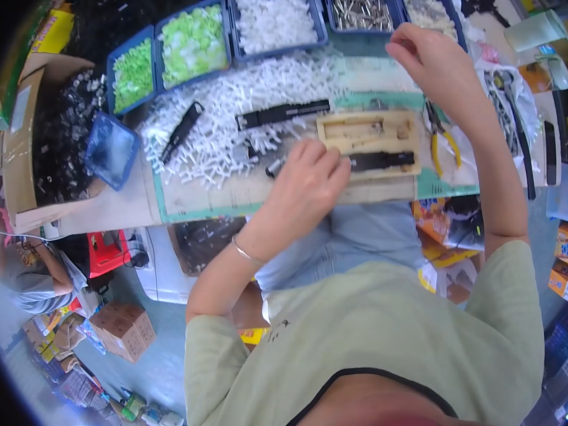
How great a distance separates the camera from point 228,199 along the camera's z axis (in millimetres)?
321

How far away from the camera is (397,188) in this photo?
0.942 feet

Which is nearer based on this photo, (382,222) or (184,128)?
(184,128)

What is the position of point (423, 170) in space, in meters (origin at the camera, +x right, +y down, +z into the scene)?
(0.206, -0.064, 0.273)

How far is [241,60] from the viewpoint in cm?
23.4

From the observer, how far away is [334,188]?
0.697ft

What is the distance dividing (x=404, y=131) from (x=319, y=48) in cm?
17.1

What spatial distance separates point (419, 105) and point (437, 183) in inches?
4.89

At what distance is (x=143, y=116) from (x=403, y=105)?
42.9 centimetres

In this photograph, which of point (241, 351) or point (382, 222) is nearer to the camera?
point (241, 351)

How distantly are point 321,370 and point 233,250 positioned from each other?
6.62 inches

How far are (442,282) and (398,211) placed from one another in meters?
0.521

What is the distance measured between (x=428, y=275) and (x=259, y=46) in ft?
2.681

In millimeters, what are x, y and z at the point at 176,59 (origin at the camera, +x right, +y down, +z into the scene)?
(-164, -224, 233)

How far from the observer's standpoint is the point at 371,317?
0.680 ft

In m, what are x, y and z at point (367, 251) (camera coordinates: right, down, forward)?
(0.152, 0.071, 0.377)

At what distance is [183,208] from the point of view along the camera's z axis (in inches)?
13.15

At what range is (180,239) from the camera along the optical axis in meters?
0.707

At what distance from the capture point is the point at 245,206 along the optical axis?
1.058 feet

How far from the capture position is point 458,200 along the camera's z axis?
1.497 ft
